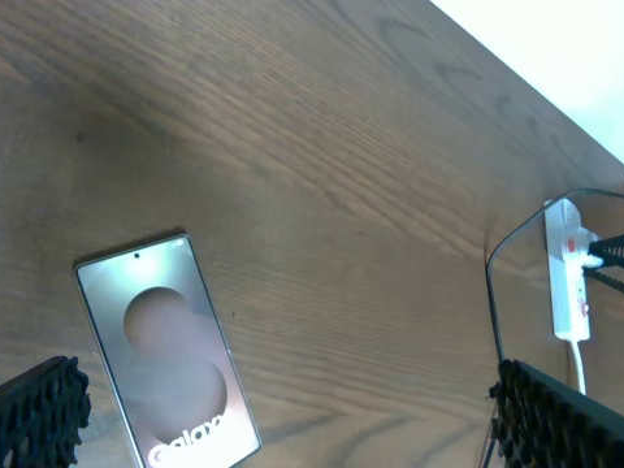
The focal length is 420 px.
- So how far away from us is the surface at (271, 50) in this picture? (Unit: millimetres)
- The camera is 391 mm from the surface at (271, 50).
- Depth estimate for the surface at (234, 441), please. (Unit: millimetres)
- Depth: 289 mm.
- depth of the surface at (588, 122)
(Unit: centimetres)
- The depth is 80 cm.
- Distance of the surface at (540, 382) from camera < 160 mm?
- yes
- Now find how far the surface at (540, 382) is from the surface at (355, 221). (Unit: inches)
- Somewhere around 13 in.
